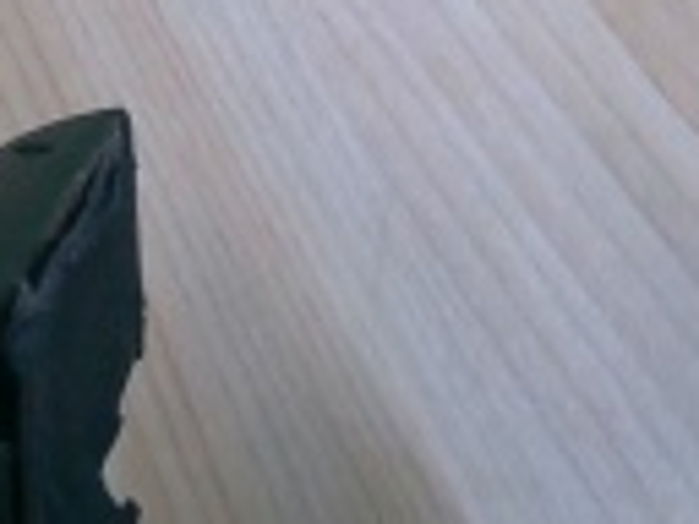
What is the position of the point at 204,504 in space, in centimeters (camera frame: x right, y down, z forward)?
(-1.6, 2.7, 14.2)

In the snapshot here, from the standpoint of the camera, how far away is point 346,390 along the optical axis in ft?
0.49

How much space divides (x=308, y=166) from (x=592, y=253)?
40mm

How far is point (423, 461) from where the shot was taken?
148 mm

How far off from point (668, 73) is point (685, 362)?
0.04 metres

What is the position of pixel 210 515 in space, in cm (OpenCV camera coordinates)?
(-1.6, 2.9, 14.2)

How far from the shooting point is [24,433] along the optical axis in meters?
0.07

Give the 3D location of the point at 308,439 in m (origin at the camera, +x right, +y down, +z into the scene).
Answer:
(-0.005, 0.021, 0.146)

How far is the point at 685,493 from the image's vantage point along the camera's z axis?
0.15 metres

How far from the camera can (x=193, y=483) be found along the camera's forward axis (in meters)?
0.14

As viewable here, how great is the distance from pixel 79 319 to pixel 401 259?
7.8cm

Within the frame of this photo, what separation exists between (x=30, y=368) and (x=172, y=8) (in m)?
0.10

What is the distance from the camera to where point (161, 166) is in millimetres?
152

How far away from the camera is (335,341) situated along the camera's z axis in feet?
0.49

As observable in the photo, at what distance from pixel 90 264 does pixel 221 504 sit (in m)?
0.07

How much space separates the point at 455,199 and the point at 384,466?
0.04m

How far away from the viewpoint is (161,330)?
147 millimetres

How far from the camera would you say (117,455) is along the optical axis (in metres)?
0.14
